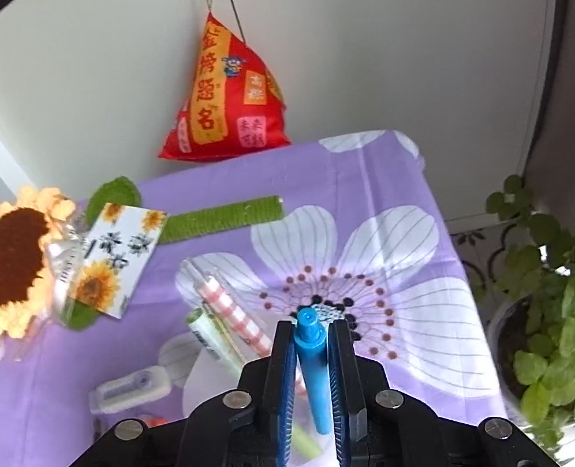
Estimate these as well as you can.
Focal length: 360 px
Estimate the camera's range to the blue pen at x=315, y=374. Reply in plain English.
Answer:
The blue pen at x=315, y=374 appears at a camera distance of 0.12m.
I'm wondering how far the blue pen at x=315, y=374 is from the spot at pixel x=416, y=56. Reply in plain English.
Answer:
The spot at pixel x=416, y=56 and the blue pen at x=315, y=374 sit about 0.54m from each other.
What depth does the camera see the cup at x=205, y=381 at? Reply in plain English.
Answer:
The z-distance from the camera to the cup at x=205, y=381 is 0.15m.
The spot at pixel x=327, y=212 — depth? Reply in plain English.
Answer:
The depth of the spot at pixel x=327, y=212 is 0.32m.
